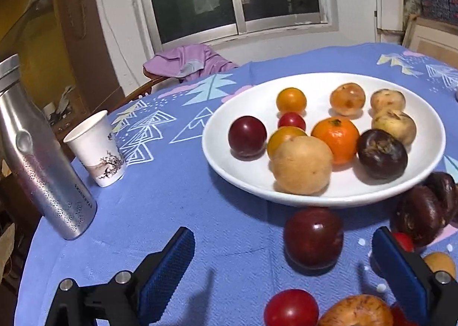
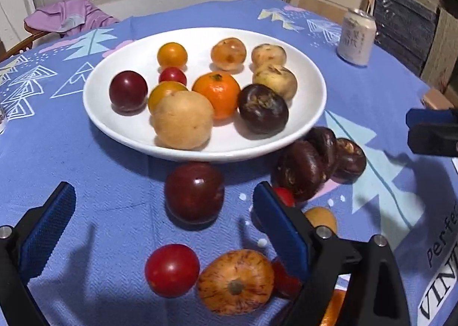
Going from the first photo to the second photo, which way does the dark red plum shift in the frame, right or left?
Left
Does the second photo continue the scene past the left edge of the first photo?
No
